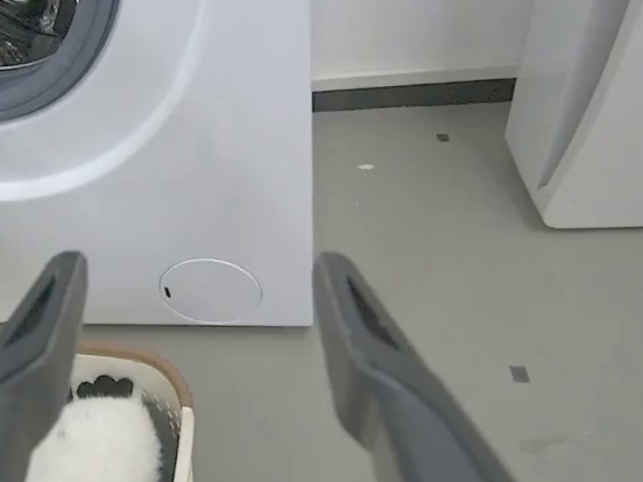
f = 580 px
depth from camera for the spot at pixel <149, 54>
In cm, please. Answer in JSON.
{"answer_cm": 45.0}
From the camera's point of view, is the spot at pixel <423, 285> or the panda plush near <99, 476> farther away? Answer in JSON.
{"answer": "spot at pixel <423, 285>"}
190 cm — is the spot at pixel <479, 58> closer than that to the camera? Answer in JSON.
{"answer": true}
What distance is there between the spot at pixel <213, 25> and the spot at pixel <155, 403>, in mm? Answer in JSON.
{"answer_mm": 329}
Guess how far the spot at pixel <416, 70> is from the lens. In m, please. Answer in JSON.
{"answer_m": 1.013}
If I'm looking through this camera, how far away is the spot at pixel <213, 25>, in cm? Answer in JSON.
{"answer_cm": 42.0}
